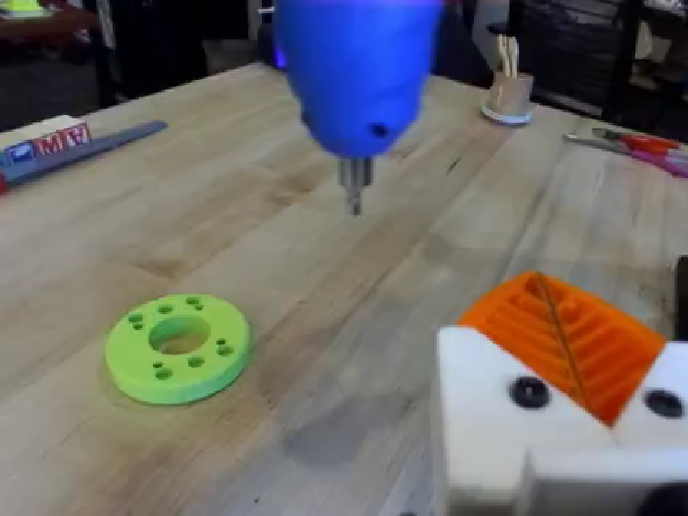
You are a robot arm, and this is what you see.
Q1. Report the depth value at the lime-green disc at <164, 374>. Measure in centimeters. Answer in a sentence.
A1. The lime-green disc at <164, 374> lies at roughly 32.6 centimeters from the camera.

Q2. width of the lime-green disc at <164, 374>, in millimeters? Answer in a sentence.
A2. Side to side, the width of the lime-green disc at <164, 374> is about 88 millimeters.

